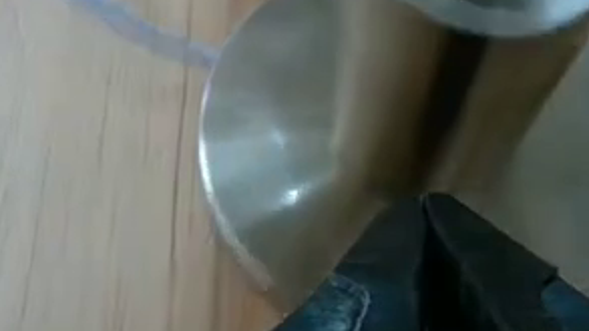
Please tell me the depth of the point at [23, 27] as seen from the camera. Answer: 18.4 centimetres.
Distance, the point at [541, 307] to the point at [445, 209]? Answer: 3.0 centimetres.
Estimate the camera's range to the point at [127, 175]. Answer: 16.3 centimetres.
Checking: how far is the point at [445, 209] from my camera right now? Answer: 9.4 centimetres.
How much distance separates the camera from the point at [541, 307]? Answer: 6.5 centimetres.
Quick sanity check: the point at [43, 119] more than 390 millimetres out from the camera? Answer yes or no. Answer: No.
